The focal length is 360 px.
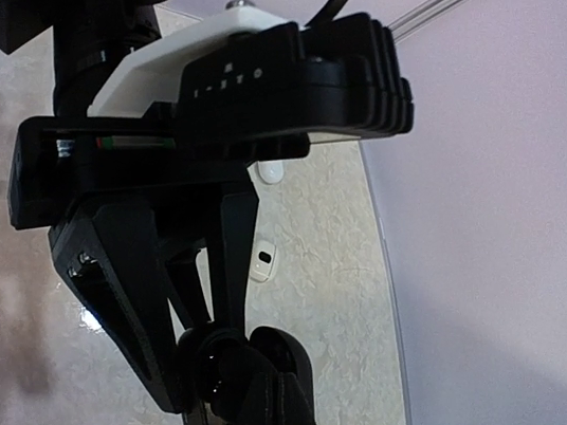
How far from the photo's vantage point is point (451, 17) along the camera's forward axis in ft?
1.97

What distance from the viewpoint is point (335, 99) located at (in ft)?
0.20

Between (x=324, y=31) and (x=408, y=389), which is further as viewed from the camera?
(x=408, y=389)

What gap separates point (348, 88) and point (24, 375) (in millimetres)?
363

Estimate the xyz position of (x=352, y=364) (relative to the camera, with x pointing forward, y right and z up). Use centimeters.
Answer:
(54.5, 11.4, -24.6)

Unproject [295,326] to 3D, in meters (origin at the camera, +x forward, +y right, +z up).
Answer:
(0.491, 0.018, -0.160)

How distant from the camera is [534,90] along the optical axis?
492 mm

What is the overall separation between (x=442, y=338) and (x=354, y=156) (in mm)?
397

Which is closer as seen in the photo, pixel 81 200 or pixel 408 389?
pixel 81 200

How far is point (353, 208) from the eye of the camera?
0.66 meters

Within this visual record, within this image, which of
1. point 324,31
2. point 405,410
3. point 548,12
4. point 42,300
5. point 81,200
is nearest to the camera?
point 324,31

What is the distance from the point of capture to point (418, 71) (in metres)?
0.66

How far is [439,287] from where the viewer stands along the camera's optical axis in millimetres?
626

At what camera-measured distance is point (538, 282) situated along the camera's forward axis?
488 millimetres

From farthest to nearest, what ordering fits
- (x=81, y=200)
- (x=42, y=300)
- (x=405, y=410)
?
1. (x=405, y=410)
2. (x=42, y=300)
3. (x=81, y=200)

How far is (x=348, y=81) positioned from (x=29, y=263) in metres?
0.35

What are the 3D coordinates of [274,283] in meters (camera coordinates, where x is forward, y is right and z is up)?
(0.486, -0.012, -0.097)

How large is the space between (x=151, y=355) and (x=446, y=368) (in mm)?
655

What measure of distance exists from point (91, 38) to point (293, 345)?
14.5 centimetres

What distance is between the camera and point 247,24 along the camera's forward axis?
70 mm

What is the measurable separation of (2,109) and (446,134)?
694 millimetres

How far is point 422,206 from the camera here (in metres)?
0.66

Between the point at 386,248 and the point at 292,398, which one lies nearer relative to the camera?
the point at 292,398
